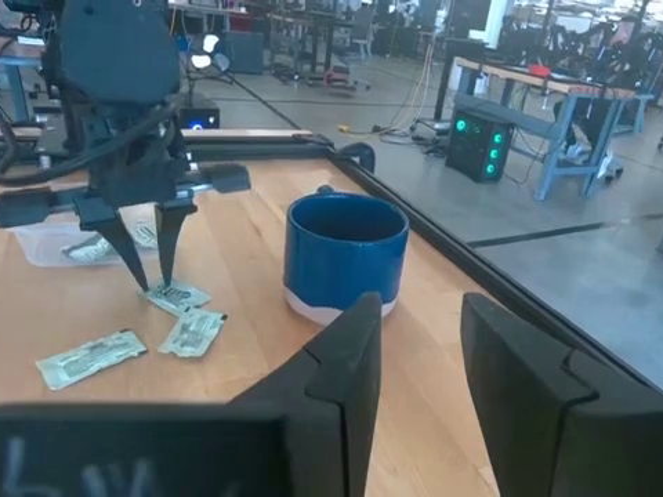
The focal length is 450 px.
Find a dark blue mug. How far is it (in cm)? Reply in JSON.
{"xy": [346, 256], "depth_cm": 33.6}
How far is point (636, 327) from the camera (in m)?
1.893
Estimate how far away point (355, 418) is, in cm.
6.9
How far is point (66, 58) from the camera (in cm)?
25.2
